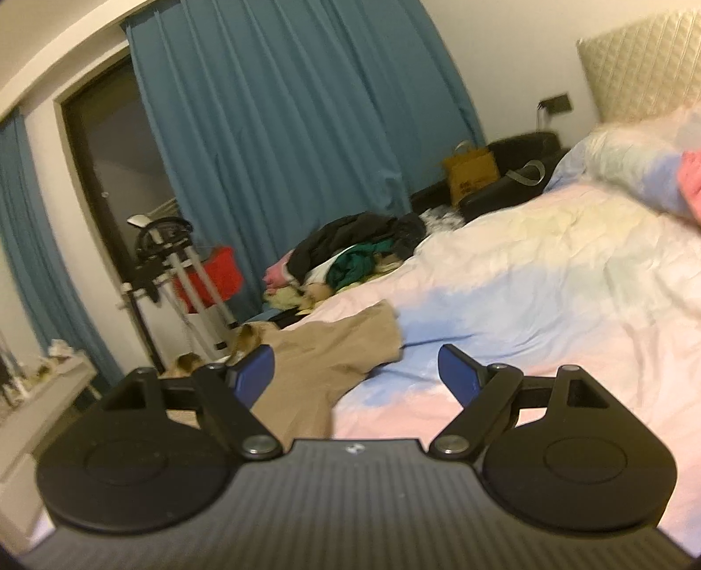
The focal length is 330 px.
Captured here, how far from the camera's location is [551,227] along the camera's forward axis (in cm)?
56.2

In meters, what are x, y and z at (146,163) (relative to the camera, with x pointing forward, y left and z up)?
(1.562, 1.204, 0.698)

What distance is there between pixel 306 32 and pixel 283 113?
513mm

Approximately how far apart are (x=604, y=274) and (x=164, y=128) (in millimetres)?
1813

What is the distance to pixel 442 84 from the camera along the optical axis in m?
1.60

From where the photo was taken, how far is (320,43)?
1.41m

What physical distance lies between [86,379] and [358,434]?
1.80 meters

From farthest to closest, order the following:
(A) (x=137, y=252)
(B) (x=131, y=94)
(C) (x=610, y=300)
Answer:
(B) (x=131, y=94) > (A) (x=137, y=252) > (C) (x=610, y=300)

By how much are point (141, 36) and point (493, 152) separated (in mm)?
2084

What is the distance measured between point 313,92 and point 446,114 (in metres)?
0.77

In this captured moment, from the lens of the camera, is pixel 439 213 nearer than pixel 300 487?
No

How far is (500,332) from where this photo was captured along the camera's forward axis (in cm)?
41.1

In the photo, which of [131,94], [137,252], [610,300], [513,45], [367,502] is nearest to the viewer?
[367,502]

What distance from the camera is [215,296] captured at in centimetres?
128.8

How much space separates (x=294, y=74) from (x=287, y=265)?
102.0 centimetres

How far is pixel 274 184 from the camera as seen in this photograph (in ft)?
5.13

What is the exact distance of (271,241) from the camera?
1.63 m

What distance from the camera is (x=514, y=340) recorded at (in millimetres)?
383

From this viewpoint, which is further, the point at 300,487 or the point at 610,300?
the point at 610,300

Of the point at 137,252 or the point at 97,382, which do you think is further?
the point at 97,382

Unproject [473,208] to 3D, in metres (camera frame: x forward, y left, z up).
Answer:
(1.081, -0.435, 0.269)

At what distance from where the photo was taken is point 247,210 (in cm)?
156.4

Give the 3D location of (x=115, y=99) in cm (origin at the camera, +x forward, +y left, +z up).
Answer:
(140.6, 147.6, 113.3)
